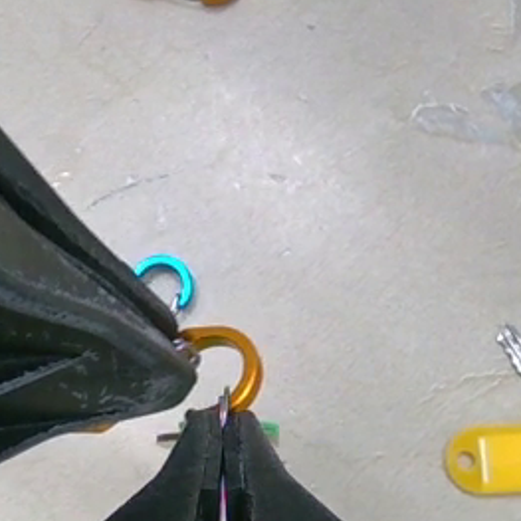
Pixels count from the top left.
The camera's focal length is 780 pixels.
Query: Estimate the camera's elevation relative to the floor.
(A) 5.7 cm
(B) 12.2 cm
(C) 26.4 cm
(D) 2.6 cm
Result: C
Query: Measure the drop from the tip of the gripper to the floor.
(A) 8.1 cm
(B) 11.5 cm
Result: B
